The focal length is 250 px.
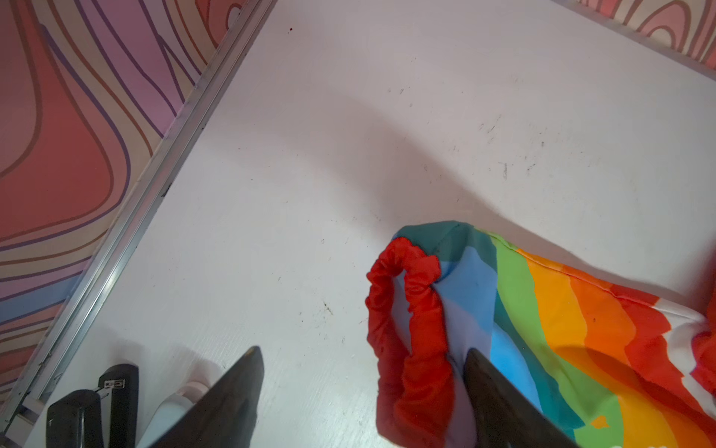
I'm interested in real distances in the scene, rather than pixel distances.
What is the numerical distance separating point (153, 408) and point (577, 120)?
0.509m

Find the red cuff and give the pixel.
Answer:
[406, 329]

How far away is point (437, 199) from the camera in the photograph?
26.1 cm

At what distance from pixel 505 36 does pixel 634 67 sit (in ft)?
0.508

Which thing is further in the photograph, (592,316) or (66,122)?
(592,316)

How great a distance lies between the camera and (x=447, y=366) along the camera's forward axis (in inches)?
3.24

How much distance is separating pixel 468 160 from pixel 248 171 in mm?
233

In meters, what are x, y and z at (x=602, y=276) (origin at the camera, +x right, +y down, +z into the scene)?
(0.250, 0.054, 0.256)

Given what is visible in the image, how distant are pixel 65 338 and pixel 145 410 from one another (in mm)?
102

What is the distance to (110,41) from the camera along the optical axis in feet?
0.674

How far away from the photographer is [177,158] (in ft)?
0.870

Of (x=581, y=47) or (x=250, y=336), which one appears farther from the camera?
(x=581, y=47)

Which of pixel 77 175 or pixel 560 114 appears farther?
pixel 560 114

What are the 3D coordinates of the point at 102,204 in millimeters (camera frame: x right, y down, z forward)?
(-255, -15, 248)

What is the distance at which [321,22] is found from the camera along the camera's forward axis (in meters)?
0.287

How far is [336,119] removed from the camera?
0.271 meters

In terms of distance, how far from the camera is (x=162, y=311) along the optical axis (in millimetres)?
240

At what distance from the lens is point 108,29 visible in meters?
0.201
